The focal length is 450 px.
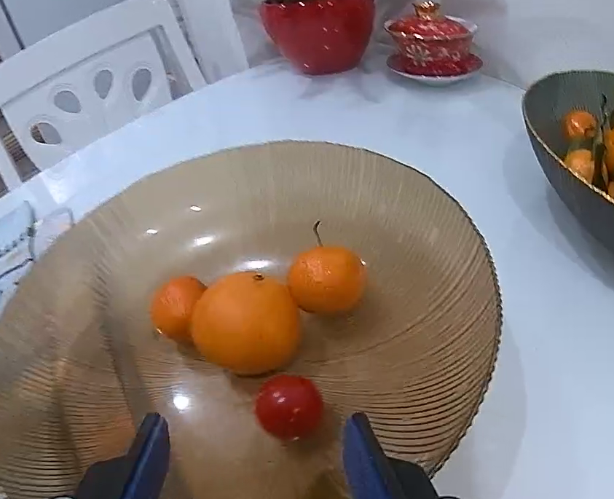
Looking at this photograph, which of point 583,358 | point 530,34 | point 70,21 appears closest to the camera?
point 583,358

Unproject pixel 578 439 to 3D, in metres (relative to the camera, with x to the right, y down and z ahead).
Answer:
(0.146, 0.091, 0.189)

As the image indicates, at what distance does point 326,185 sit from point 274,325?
0.109m

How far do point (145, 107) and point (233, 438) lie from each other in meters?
0.618

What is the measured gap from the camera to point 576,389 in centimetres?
21.0

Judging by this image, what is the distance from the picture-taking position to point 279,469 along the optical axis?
20.3cm

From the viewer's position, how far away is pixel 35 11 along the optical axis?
2.786 ft

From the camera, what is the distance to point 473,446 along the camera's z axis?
0.200m

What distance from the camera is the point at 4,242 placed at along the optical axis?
0.415m

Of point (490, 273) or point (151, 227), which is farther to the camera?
point (151, 227)

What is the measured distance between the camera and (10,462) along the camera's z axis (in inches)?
6.31

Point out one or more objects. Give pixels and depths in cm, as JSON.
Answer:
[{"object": "red lidded cup", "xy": [433, 36], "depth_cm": 45.4}, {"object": "stemmed mandarin", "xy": [327, 278], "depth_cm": 24.0}, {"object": "potted plant", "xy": [318, 25], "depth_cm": 52.2}, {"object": "large orange", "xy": [247, 322], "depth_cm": 22.2}, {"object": "smaller mandarin", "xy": [178, 307], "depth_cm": 25.4}, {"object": "small red fruit", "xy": [289, 406], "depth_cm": 20.1}]

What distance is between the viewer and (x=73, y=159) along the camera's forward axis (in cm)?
56.0

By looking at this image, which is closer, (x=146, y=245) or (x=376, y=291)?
(x=376, y=291)

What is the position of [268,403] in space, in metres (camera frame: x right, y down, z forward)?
(-0.018, 0.073, 0.204)

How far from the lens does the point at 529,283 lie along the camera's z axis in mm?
273

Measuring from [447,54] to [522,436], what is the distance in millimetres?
420

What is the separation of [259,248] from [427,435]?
17.7 centimetres
